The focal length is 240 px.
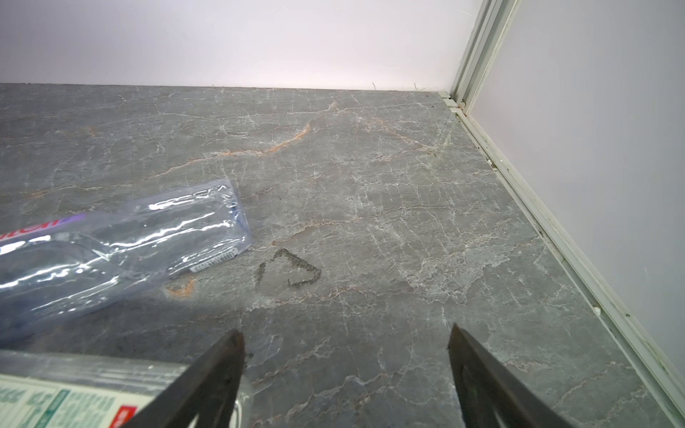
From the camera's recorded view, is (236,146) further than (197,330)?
Yes

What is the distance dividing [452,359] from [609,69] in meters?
0.32

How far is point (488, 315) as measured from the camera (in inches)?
7.01

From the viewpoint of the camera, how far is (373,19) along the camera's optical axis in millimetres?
358

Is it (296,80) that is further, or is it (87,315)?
(296,80)

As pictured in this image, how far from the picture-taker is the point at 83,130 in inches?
11.04

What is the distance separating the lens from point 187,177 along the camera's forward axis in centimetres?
24.5

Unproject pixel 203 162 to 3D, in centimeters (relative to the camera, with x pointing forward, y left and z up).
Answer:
(26.0, 15.4, 4.4)

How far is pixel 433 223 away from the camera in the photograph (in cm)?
22.8

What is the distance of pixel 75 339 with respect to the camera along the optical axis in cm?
15.1

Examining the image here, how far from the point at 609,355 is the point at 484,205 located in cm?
13.3

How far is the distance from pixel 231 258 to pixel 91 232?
0.267 ft

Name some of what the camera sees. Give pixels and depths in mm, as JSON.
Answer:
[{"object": "white-labelled bottle", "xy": [74, 402], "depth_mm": 86}, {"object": "flattened bottle", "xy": [122, 245], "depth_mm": 142}]

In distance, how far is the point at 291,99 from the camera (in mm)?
357

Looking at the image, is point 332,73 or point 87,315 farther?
point 332,73

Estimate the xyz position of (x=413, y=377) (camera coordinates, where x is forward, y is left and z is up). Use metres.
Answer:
(0.150, -0.042, -0.100)

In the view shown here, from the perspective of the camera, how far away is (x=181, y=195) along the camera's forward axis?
164 mm

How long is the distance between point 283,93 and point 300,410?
0.36 metres
